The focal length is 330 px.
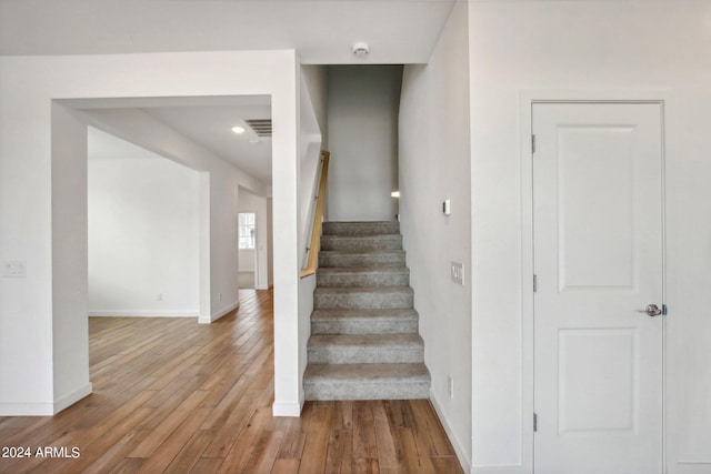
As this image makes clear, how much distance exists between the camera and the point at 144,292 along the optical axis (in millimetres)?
5551

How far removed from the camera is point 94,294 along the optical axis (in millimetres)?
5578

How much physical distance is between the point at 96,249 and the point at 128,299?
1028mm

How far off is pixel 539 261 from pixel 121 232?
6.26 meters

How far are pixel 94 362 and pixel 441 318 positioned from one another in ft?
11.9

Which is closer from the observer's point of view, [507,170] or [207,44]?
[507,170]

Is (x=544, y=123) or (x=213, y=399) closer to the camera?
(x=544, y=123)

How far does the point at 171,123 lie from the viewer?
12.7ft

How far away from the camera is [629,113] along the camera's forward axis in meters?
1.74

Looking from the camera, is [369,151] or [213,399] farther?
[369,151]

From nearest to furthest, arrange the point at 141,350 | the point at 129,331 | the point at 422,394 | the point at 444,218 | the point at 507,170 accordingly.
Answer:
the point at 507,170, the point at 444,218, the point at 422,394, the point at 141,350, the point at 129,331

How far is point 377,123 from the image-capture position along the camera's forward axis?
5336 millimetres

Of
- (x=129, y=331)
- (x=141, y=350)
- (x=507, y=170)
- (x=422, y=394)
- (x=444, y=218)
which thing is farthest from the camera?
(x=129, y=331)

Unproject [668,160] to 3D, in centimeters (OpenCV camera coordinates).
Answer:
(166, -41, 174)

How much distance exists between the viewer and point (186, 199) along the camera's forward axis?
18.1ft

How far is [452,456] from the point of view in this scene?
1.89 m

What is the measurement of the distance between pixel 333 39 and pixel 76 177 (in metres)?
2.29

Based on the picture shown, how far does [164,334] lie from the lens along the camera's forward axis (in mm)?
4492

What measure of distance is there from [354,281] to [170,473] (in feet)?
7.01

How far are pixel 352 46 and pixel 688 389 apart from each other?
2817 mm

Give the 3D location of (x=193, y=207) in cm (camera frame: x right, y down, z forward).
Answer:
(-270, -50, 550)

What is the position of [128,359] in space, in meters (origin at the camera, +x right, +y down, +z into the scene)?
(-2.44, 1.31, 3.53)

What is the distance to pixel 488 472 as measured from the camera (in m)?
1.69
